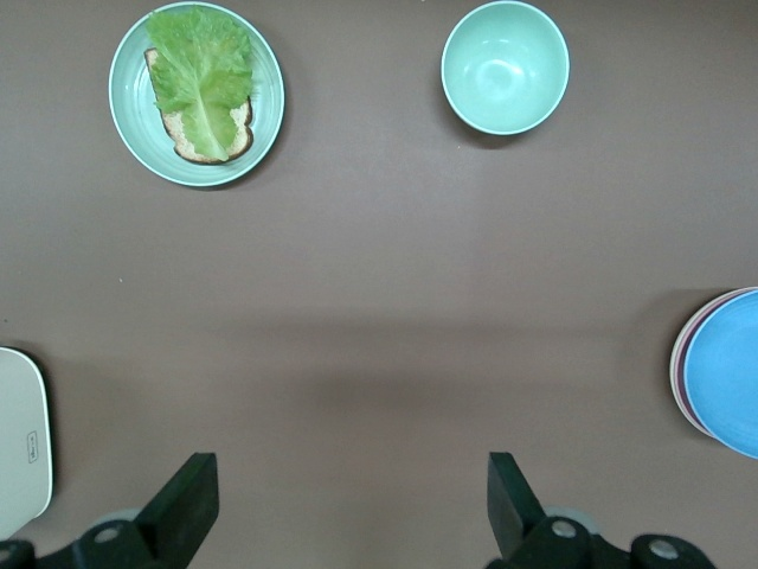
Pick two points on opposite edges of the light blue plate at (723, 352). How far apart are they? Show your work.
Actual size ≈ 16.0 cm
Edge pixels: (721, 306), (721, 440)
Size in pixels = 440 - 306 = 134 px
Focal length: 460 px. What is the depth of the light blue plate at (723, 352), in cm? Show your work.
Depth = focal length * actual size / size in pixels = 460 * 16.0 / 134 = 54.9 cm
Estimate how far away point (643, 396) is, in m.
0.58
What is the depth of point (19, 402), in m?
0.57
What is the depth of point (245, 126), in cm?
53.5
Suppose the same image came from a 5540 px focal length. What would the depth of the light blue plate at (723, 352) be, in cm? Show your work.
Depth = focal length * actual size / size in pixels = 5540 * 16.0 / 134 = 661.5 cm
